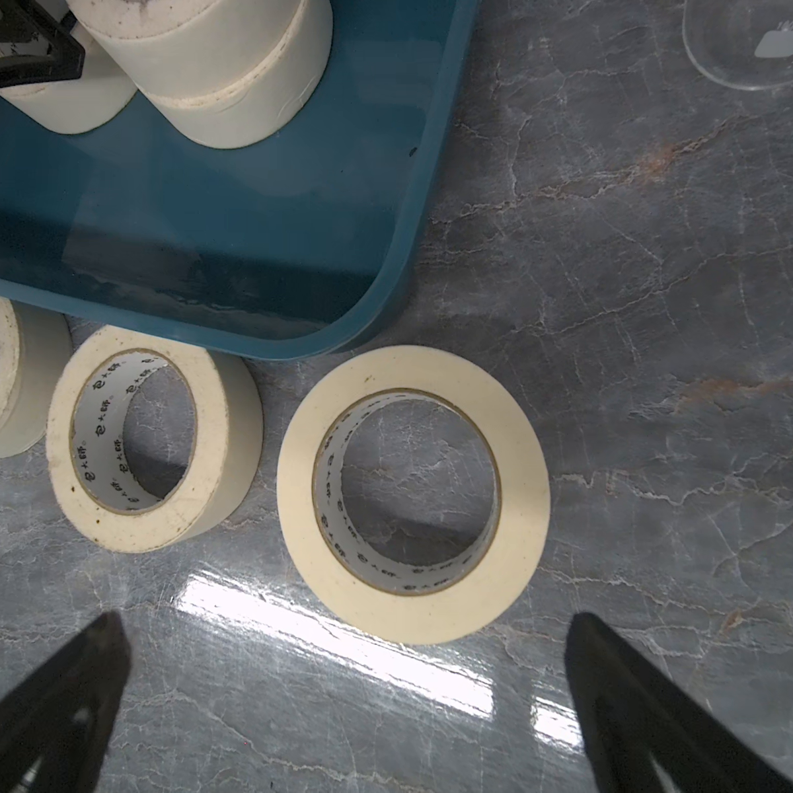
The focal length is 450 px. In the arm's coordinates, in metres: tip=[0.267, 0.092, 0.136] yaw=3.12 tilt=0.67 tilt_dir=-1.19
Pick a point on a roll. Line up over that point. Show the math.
Roll: at (427, 604)
Spot straight below the gripper: (420, 536)
Gap right in the picture: about 0.006 m
Gap up in the picture: about -0.019 m
Picture right, in the arm's axes = (cos(yaw), sin(yaw)) = (cos(3.12), sin(3.12)) = (-1.000, 0.022)
Picture up, in the arm's axes = (-sin(yaw), cos(yaw)) = (-0.022, -1.000)
Move = gap right * picture right + gap up * picture up = 0.006 * (-1.000, 0.022) + (-0.019) * (-0.022, -1.000) = (-0.006, 0.019) m
Target = tip + move = (0.267, 0.092) + (-0.006, 0.019) = (0.261, 0.111) m
Length of the move = sqrt((-0.006)^2 + 0.019^2) = 0.01992 m
Lined up already (within 0.02 m)? 0.01992 < 0.02, so yes
